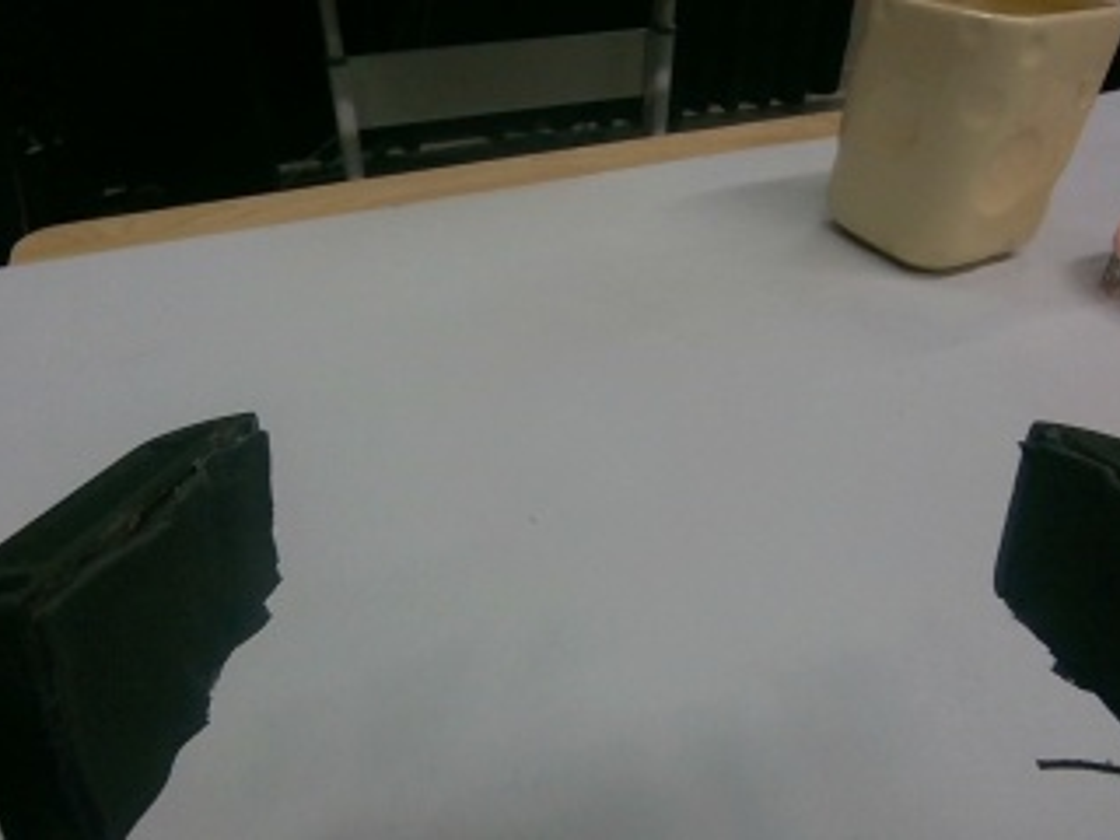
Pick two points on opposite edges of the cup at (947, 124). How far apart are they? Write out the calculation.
Physical size ≈ 10.0 cm
Edge pixels: (842, 111), (1075, 142)
Size in the image = √((1075 − 842)² + (142 − 111)²) = 235 px
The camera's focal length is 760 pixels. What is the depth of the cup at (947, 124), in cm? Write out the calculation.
Distance from the camera = focal length × physical size / size in the image = 760 × 10.0 / 235 = 32.3 cm
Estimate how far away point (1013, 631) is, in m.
0.20
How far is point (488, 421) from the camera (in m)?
0.27
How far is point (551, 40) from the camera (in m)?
1.70
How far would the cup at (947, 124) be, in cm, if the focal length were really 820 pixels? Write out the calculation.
Distance from the camera = focal length × physical size / size in the image = 820 × 10.0 / 235 = 34.9 cm
